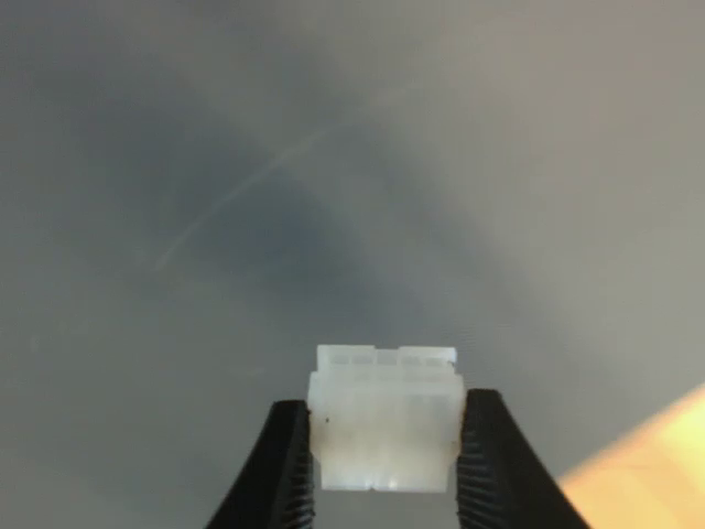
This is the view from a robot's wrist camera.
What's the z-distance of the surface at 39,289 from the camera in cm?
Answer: 14.2 centimetres
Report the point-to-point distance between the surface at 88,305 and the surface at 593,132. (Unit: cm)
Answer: 10.9 centimetres
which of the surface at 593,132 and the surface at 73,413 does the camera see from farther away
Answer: the surface at 73,413
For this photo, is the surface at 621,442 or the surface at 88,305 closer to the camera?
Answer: the surface at 88,305
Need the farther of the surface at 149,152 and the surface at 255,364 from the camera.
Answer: the surface at 255,364
